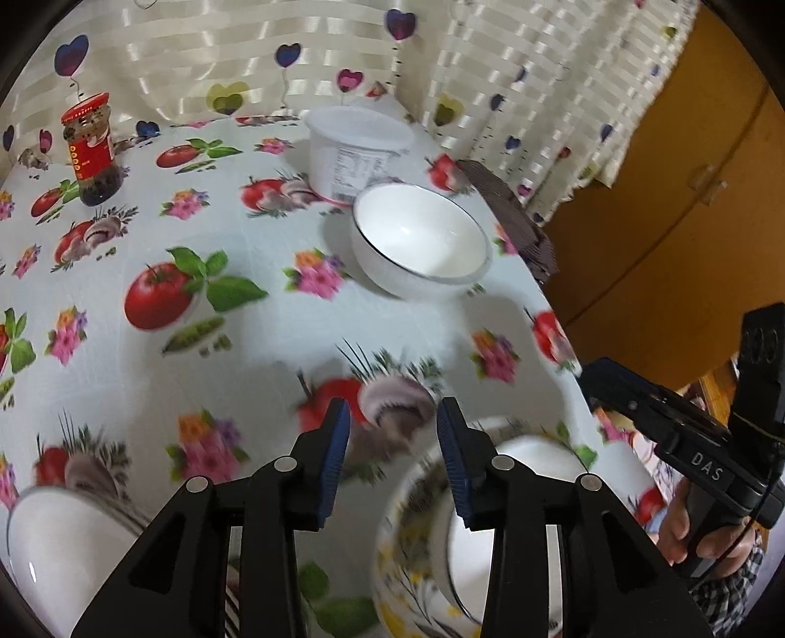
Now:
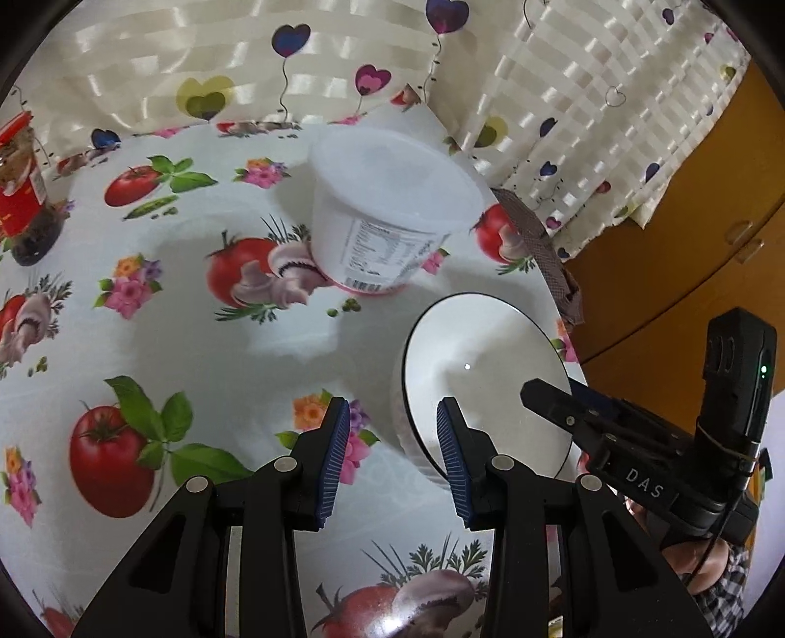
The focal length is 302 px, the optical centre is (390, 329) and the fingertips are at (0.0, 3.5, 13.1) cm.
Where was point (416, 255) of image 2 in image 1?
[372, 169]
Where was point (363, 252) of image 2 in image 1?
[340, 170]
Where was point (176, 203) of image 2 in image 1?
[214, 163]
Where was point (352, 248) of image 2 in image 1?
[334, 168]
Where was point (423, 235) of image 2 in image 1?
[375, 153]
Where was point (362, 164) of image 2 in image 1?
[337, 122]
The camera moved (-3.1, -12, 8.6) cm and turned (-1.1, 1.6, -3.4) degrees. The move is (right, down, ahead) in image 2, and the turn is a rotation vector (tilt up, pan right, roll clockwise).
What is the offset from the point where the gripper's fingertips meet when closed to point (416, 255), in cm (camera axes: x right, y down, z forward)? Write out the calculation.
In image 1: (372, 169)
Lens distortion: too large to triangulate
Depth by eye ≈ 18.4 cm
Right of the camera = (x − centre x) × depth ÷ focal length = (416 − 390) × 18.4 ÷ 302 = 1.6 cm
Down from the camera = (y − centre y) × depth ÷ focal length = (255 − 329) × 18.4 ÷ 302 = -4.5 cm
From the fingertips = (right, down, depth) − fingertips = (1.6, -4.5, 18.4) − (0.0, 3.5, 13.1) = (1.6, -8.0, 5.3) cm
Would the fingertips close on that exact spot? no
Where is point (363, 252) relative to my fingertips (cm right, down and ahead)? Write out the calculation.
In image 1: (340, 170)
Lens distortion: too large to triangulate
Depth by eye ≈ 17.8 cm
Right of the camera = (x − centre x) × depth ÷ focal length = (363 − 390) × 17.8 ÷ 302 = -1.6 cm
Down from the camera = (y − centre y) × depth ÷ focal length = (252 − 329) × 17.8 ÷ 302 = -4.5 cm
From the fingertips = (right, down, depth) − fingertips = (-1.6, -4.5, 17.8) − (0.0, 3.5, 13.1) = (-1.6, -8.0, 4.7) cm
Would the fingertips close on that exact spot? no
